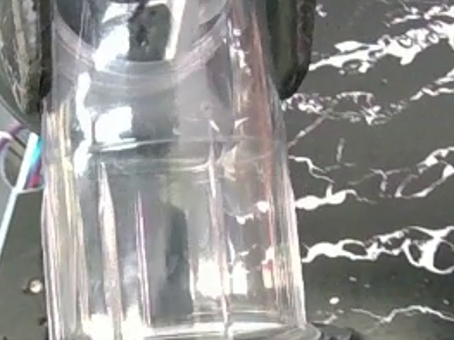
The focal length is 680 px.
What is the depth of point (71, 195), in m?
0.12
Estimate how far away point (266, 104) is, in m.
0.13
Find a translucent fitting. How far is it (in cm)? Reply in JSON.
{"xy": [175, 266], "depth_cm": 11.5}
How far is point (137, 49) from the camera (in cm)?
11.9
